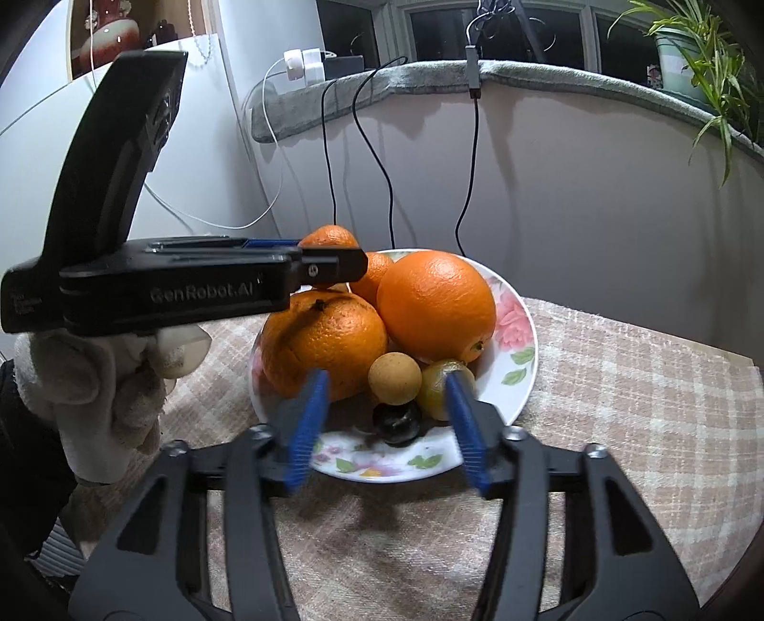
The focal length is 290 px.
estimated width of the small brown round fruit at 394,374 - 0.9 inches
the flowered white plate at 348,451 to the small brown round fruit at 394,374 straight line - 1.9 inches
